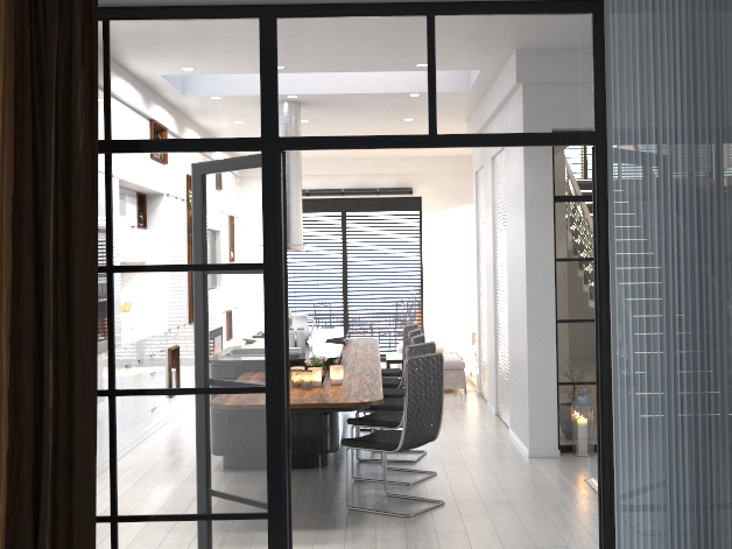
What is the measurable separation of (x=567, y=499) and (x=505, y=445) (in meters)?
2.08

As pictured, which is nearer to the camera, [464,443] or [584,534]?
[584,534]

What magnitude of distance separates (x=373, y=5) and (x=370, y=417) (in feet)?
13.8

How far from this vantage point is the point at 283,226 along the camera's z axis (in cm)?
429

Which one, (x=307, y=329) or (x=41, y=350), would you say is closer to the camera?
(x=41, y=350)

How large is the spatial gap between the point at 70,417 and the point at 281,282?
983 millimetres

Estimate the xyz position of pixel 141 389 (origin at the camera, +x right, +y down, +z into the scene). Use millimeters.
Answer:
(-931, 478, 4316)

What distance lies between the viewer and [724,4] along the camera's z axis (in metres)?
4.02

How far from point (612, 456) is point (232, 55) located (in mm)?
2301

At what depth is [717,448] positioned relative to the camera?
13.3 feet

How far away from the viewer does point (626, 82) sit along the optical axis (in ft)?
13.3

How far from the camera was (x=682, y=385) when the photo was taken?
4.04 meters

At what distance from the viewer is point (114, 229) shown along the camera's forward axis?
4.31 m

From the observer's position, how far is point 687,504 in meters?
4.03

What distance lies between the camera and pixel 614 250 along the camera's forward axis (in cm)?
403

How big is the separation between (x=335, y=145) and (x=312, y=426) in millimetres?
4172

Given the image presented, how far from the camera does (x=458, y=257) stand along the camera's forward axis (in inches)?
663

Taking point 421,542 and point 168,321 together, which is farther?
point 421,542

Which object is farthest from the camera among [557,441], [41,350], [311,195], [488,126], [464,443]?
[311,195]

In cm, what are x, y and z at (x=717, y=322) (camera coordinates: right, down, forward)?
(138, 19, 403)

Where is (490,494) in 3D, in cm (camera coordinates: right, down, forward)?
(86, 153, 717)

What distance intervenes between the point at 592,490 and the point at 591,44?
3.90 meters

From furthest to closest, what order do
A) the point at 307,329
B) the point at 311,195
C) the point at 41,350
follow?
1. the point at 311,195
2. the point at 307,329
3. the point at 41,350
